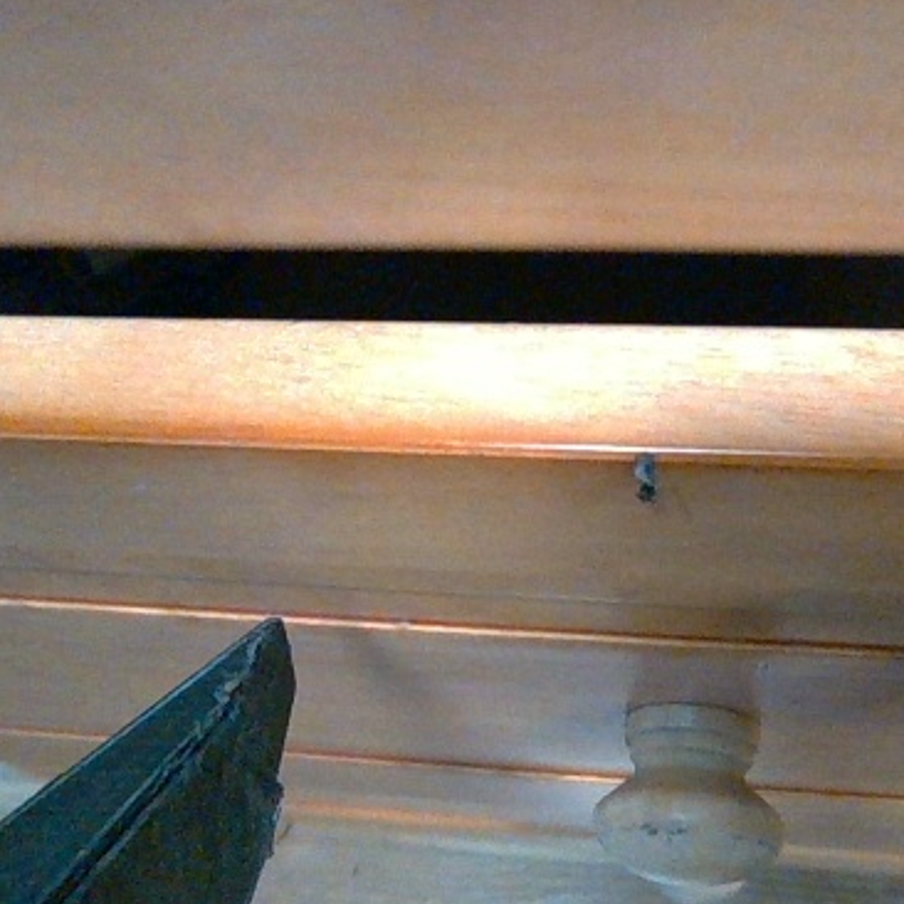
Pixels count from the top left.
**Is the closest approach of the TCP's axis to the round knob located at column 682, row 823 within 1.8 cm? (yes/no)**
No

